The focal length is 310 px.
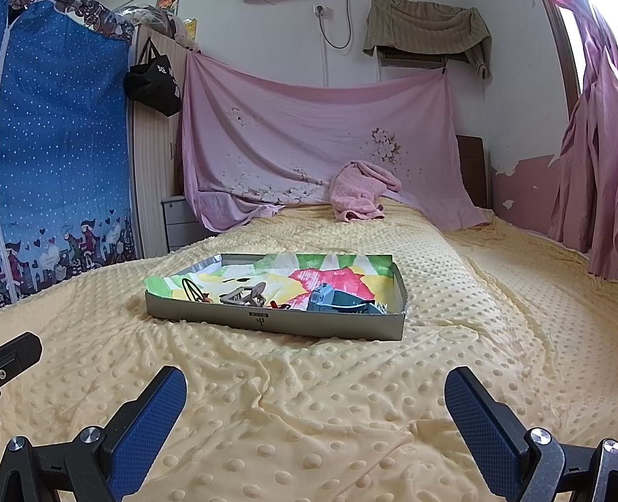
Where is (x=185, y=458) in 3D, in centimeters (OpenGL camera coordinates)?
(-8.6, -13.8, -16.2)

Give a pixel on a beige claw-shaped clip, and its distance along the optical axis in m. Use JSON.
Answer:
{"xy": [243, 295], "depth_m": 0.388}

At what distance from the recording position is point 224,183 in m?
1.567

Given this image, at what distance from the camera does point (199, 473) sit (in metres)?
0.148

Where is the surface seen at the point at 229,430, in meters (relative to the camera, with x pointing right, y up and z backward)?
(-0.058, -0.127, -0.189)

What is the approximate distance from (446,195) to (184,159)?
1501mm

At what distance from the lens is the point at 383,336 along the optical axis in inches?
12.68

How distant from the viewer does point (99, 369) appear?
249mm

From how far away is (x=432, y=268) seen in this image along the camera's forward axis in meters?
0.589

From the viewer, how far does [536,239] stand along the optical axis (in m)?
0.967

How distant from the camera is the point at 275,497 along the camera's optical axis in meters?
0.135

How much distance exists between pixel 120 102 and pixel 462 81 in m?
1.981

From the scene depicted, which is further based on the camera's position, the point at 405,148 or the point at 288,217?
the point at 405,148

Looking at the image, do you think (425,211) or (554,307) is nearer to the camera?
(554,307)

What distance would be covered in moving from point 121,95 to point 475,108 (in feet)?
6.653

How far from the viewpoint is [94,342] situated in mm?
295

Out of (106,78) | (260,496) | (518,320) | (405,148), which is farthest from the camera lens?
(405,148)

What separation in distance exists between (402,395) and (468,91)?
6.789 ft
